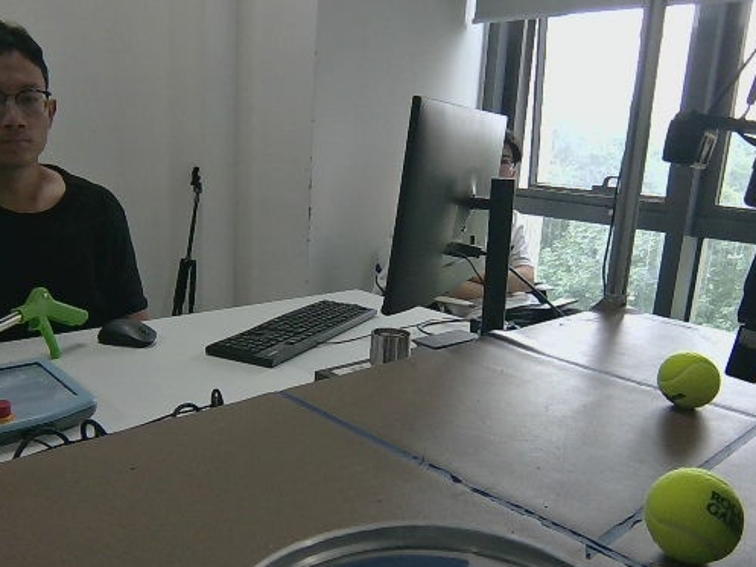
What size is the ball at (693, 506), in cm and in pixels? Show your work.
True span ≈ 6.6 cm
Endpoints: (693, 468), (693, 563)
Apparent span = 563 - 468 = 95 px
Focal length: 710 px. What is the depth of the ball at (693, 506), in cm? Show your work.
Distance from the camera = focal length * true span / apparent span = 710 * 6.6 / 95 = 49.3 cm
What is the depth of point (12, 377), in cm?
102.0
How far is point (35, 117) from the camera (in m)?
1.230
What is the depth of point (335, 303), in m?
1.567
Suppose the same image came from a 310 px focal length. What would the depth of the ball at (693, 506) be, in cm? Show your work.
Distance from the camera = focal length * true span / apparent span = 310 * 6.6 / 95 = 21.5 cm
